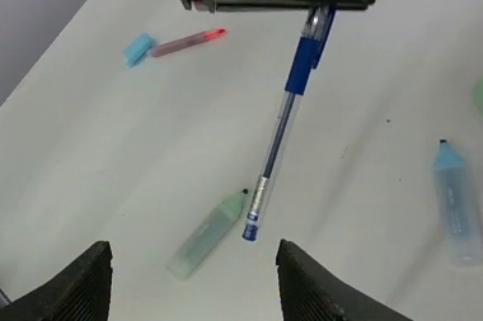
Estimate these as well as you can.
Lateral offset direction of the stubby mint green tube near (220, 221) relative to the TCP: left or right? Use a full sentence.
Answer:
To grasp the stubby mint green tube near (220, 221), the jaws have to slide right.
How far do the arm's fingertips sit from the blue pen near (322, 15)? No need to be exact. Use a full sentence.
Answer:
From the end effector fingertips to the blue pen near (322, 15) it is 162 mm.
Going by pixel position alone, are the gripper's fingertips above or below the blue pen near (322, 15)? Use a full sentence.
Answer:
In the picture, the gripper's fingertips are below the blue pen near (322, 15).
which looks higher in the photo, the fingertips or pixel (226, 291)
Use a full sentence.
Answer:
In the photo, the fingertips appear higher than pixel (226, 291).
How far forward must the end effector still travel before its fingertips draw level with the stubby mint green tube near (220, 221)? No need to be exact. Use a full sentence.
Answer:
The approach-axis offset between the TCP and the stubby mint green tube near (220, 221) is 186 mm.
